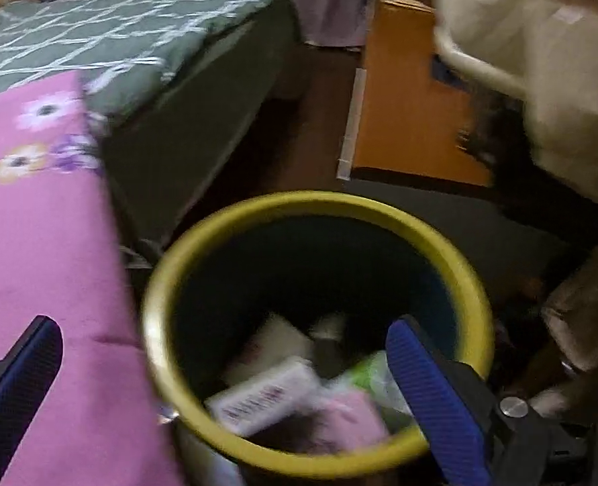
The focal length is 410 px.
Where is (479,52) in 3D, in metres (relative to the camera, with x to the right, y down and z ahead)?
(0.172, -0.166, 0.322)

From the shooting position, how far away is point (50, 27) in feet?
4.752

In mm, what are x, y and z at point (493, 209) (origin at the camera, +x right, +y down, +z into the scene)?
(310, -47, 600)

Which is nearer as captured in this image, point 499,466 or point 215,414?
point 499,466

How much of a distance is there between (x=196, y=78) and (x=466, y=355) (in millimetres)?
1006

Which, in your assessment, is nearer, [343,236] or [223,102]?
[343,236]

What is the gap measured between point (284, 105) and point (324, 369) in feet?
6.240

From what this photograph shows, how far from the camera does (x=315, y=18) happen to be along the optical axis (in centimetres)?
258.4

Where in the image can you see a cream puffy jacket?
[562,3]

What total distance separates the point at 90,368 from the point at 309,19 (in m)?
2.914

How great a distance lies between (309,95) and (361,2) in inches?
37.02

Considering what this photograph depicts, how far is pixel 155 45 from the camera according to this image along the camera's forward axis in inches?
39.63

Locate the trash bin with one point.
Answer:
[159,305]

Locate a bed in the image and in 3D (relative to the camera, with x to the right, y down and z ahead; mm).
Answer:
[92, 51], at (-623, -593, 1059)

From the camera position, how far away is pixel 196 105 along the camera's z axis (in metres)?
1.045

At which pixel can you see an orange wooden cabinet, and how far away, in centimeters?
(408,103), 79.0 centimeters

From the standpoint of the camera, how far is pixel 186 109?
1.003 meters

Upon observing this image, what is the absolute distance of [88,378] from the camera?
6.85 inches

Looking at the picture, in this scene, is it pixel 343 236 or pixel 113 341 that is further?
pixel 343 236

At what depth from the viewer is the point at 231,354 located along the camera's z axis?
0.386 meters

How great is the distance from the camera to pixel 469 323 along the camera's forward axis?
0.270 metres
